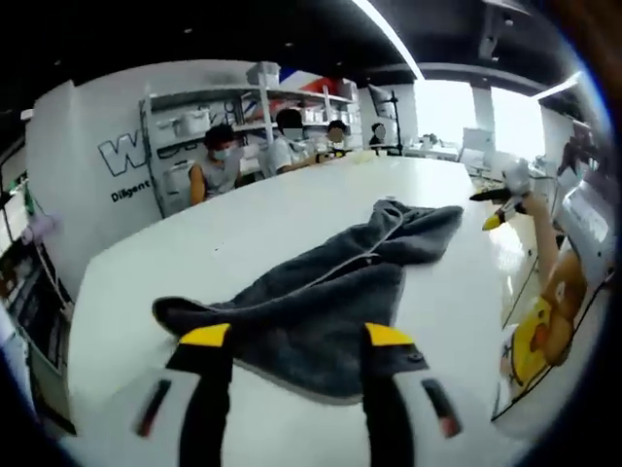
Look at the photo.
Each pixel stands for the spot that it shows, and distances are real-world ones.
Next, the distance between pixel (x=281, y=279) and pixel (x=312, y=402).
Close to 7.4 in.
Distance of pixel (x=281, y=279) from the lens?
Pixel (x=281, y=279) sits about 12.2 in away.
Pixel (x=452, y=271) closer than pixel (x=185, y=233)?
yes
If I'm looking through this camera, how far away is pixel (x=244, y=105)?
It's 116.9 in away.
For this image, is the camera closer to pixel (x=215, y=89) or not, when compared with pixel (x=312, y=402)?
no
